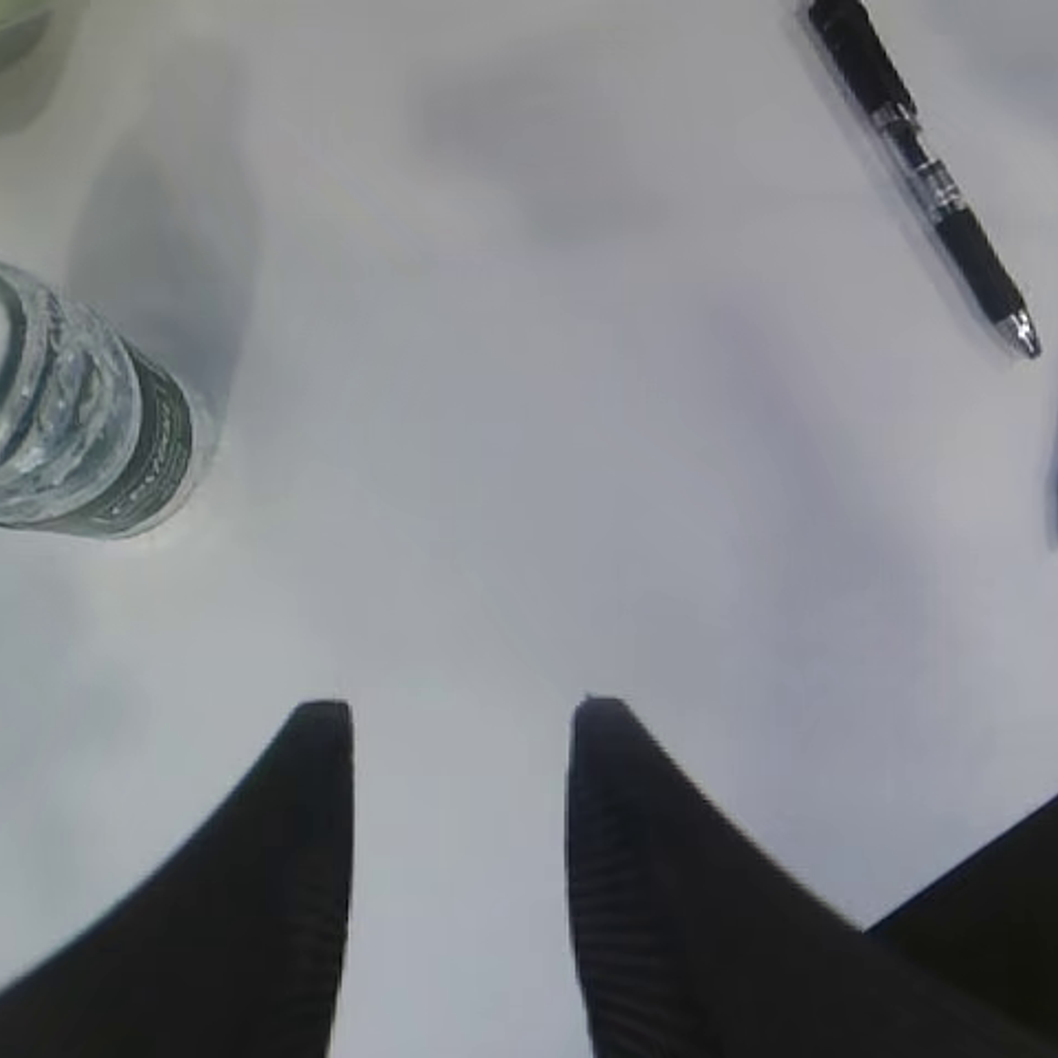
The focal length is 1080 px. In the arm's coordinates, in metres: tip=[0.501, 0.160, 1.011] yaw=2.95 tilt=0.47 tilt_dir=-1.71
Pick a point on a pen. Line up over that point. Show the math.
Pen: at (851, 60)
Spot straight below the gripper: (468, 659)
Offset right in the image ≈ 0.128 m
Offset up in the image ≈ 0.201 m
Image right, in the arm's axes = (cos(yaw), sin(yaw)) = (cos(2.95), sin(2.95)) = (-0.982, 0.190)
Image up, in the arm's axes = (-sin(yaw), cos(yaw)) = (-0.190, -0.982)
Move = offset right * image right + offset up * image up = 0.128 * (-0.982, 0.190) + 0.201 * (-0.190, -0.982) = (-0.164, -0.173) m
Target = tip + move = (0.501, 0.160) + (-0.164, -0.173) = (0.337, -0.013) m
Length of the move = sqrt((-0.164)^2 + (-0.173)^2) = 0.238 m
Lined up before moving (within 0.02 m)? 0.238 >= 0.02, so no
